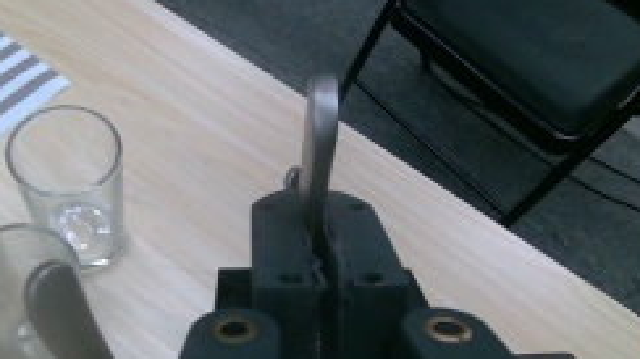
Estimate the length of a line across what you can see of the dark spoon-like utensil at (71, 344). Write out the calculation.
True span ≈ 1.4 cm
Edges: (53, 354), (97, 331)
Span in pixels = √((97 − 53)² + (354 − 331)²) = 50 px
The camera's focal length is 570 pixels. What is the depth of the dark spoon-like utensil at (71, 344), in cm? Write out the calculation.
Distance = focal length × true span ÷ span in pixels = 570 × 1.4 ÷ 50 = 16.0 cm
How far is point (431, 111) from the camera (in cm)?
145.2
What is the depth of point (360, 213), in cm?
10.0
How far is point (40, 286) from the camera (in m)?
0.164
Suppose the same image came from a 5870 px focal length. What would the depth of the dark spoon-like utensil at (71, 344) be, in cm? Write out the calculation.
Distance = focal length × true span ÷ span in pixels = 5870 × 1.4 ÷ 50 = 164.4 cm
